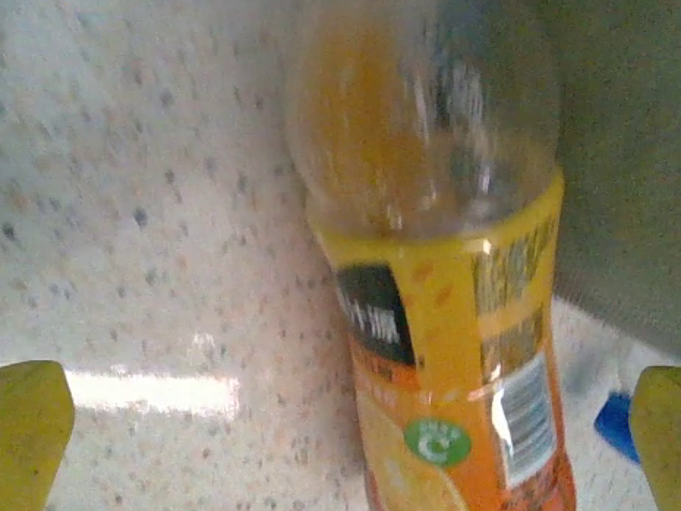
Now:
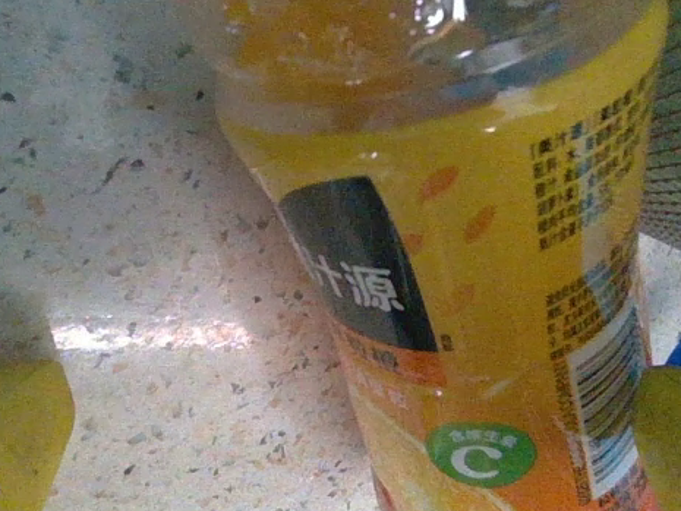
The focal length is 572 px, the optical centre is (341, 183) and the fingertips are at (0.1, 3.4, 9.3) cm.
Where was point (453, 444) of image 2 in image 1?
[420, 433]
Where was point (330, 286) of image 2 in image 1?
[358, 321]
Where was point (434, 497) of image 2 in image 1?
[405, 473]
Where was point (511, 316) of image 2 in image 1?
[459, 352]
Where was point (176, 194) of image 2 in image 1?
[262, 261]
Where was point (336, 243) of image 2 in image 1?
[366, 294]
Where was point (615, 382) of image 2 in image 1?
[528, 403]
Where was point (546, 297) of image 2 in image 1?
[480, 343]
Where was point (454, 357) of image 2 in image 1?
[425, 373]
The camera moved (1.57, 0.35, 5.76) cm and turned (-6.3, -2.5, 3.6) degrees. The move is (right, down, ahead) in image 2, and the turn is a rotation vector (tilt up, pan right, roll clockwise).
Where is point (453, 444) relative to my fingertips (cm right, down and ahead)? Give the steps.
In image 1: (420, 433)
Lens distortion: small
With the camera's turn undone = (420, 433) rotated by (6.3, 2.5, -3.6) degrees = (455, 357)
Shift in y = 357 − 444 = -87 px
Pixels from centre = 357 − 183 = 174 px
Depth = (focal length × move down − pixels from centre × move ahead) ÷ shift = (572 × 0.35 − 174 × 5.76) ÷ (-87) = (200.2 − 1002.24) ÷ (-87) = -802.04 ÷ (-87) = 9.2 cm
Right of the camera = (x − centre x) × depth ÷ focal length = (453 − 341) × 9.2 ÷ 572 = 1.8 cm
Down from the camera = (y − centre y) × depth ÷ focal length = (444 − 183) × 9.2 ÷ 572 = 4.2 cm
Offset = (right, down, depth) − fingertips = (1.8, 4.2, 9.2) − (0.1, 3.4, 9.3) = (1.7, 0.8, -0.1) cm
Between the fingers? yes
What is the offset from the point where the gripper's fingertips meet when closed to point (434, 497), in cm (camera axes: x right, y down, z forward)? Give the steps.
In image 1: (405, 473)
Lens distortion: small
With the camera's turn undone = (405, 473) rotated by (6.3, 2.5, -3.6) degrees = (442, 394)
Shift in y = 394 − 497 = -103 px
Pixels from centre = 394 − 183 = 211 px
Depth = (focal length × move down − pixels from centre × move ahead) ÷ shift = (572 × 0.35 − 211 × 5.76) ÷ (-103) = (200.2 − 1215.36) ÷ (-103) = -1015.16 ÷ (-103) = 9.9 cm
Right of the camera = (x − centre x) × depth ÷ focal length = (434 − 341) × 9.9 ÷ 572 = 1.6 cm
Down from the camera = (y − centre y) × depth ÷ focal length = (497 − 183) × 9.9 ÷ 572 = 5.4 cm
Offset = (right, down, depth) − fingertips = (1.6, 5.4, 9.9) − (0.1, 3.4, 9.3) = (1.5, 2.0, 0.6) cm
Between the fingers? no
